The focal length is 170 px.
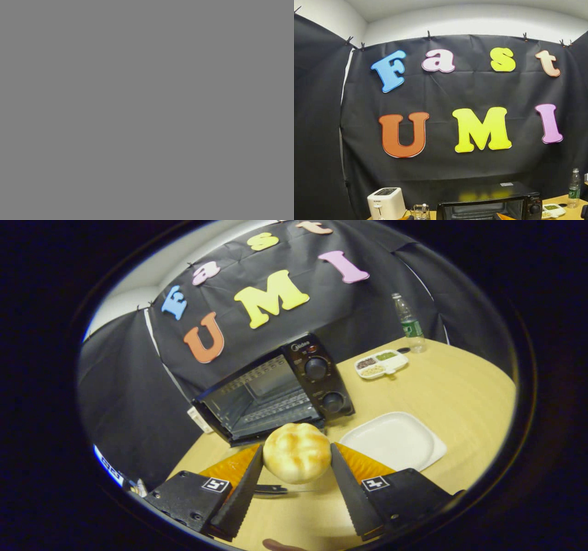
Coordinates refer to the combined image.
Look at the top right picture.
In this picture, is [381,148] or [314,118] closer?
[314,118]

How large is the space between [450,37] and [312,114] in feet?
3.438

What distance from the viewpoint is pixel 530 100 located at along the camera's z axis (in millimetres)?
930

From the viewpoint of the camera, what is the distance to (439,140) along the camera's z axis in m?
0.900

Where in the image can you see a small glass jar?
(421, 214)

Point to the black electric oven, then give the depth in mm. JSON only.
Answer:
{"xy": [489, 209], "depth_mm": 528}

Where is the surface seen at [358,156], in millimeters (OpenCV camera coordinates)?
(-491, 281, 869)

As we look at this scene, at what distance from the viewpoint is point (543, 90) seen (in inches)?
37.34

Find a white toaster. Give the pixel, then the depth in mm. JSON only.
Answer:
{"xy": [386, 205], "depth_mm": 518}

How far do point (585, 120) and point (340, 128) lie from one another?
1.586 meters

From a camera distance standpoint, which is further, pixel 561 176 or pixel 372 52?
pixel 372 52

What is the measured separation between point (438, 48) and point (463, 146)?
2.549 ft

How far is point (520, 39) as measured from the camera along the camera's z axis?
3.521 feet

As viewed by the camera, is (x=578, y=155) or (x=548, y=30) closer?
(x=578, y=155)

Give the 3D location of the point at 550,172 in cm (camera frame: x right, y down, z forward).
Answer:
(63.1, 38.2, 75.9)

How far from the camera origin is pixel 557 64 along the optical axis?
99.0cm

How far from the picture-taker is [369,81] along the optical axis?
1.069m

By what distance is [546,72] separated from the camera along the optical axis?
97.3 centimetres

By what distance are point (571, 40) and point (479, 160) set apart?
1.484m

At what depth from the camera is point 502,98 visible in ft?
3.152
